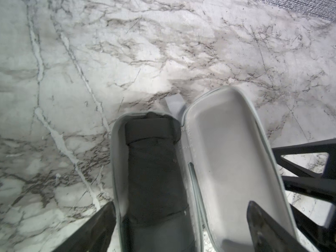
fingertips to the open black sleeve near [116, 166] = 3.7 inches
